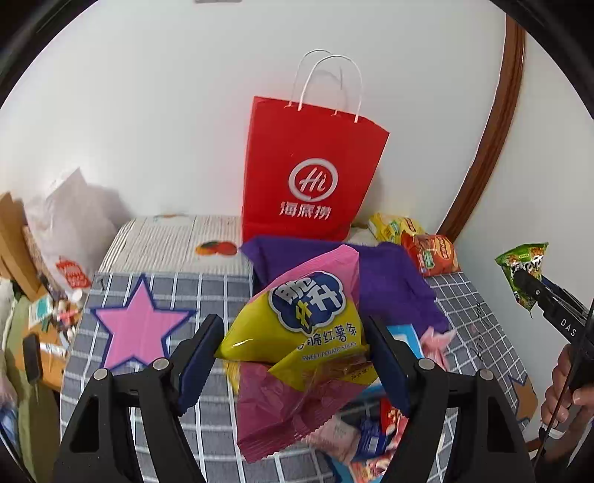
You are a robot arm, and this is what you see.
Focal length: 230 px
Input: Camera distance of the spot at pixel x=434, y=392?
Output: ~55 mm.
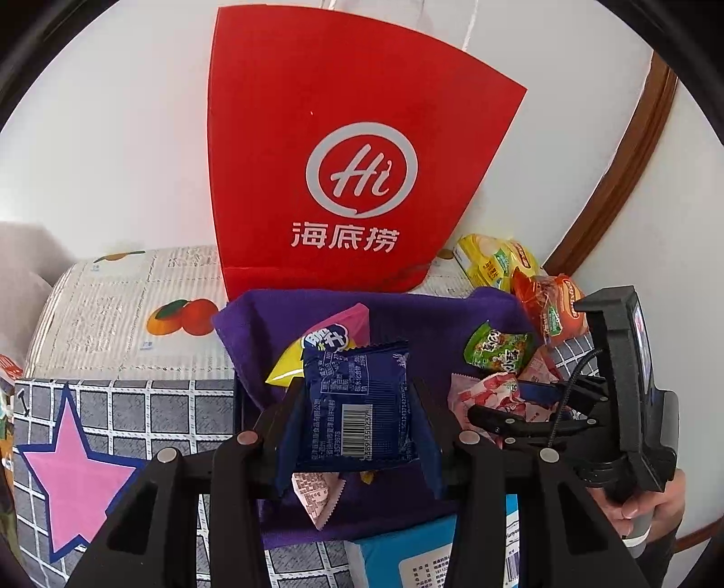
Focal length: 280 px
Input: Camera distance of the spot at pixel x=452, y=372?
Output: ~273 mm.
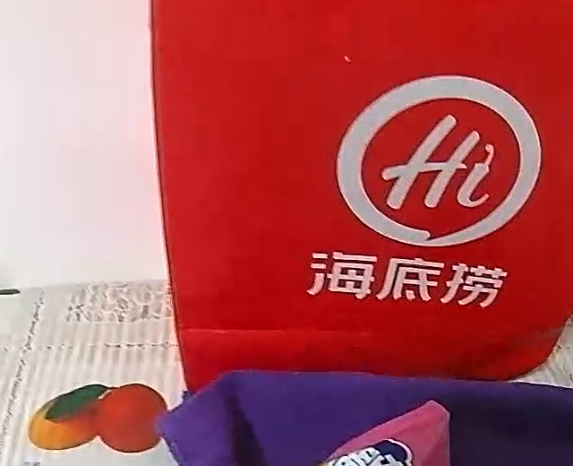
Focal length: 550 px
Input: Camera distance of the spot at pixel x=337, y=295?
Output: ~265 mm.
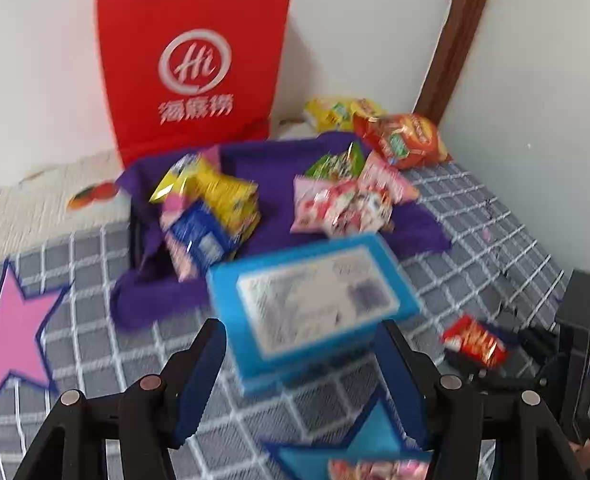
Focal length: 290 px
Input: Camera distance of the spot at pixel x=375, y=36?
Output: ~471 mm.
